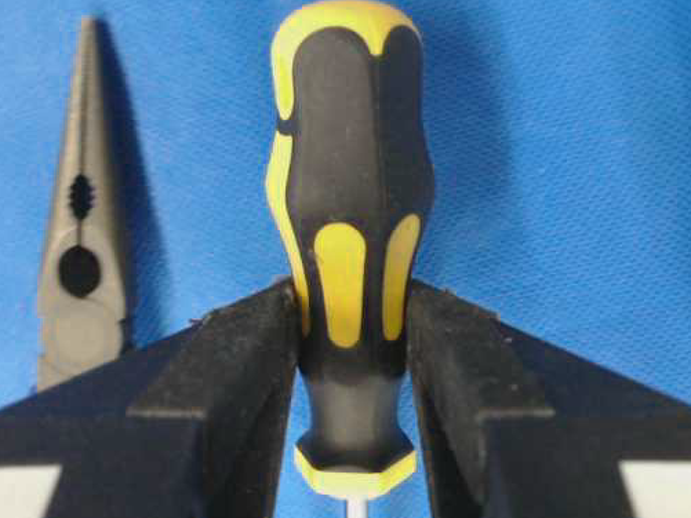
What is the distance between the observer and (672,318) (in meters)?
0.173

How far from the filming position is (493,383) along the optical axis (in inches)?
3.86

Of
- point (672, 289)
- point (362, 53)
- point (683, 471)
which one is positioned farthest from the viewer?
point (672, 289)

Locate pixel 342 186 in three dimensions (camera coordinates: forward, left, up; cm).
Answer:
(12.9, 0.0, 1.0)

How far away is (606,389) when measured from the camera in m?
0.095

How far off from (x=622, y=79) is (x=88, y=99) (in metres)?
0.099

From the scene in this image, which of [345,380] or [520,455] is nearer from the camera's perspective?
[520,455]

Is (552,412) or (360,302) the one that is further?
(360,302)

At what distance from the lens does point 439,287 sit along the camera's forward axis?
0.176m

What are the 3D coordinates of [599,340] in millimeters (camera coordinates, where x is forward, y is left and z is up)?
(176, -50, -16)

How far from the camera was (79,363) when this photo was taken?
0.562 feet

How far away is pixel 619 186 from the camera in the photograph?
0.169m

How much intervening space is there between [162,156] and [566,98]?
0.258ft

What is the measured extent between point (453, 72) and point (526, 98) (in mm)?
15

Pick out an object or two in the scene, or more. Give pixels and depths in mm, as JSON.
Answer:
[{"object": "pliers", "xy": [80, 267], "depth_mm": 170}, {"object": "screwdriver", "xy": [344, 239], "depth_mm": 131}]

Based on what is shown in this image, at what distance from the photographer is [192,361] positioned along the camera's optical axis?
0.354ft

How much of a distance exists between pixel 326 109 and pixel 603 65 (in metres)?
0.065

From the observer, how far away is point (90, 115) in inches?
6.59
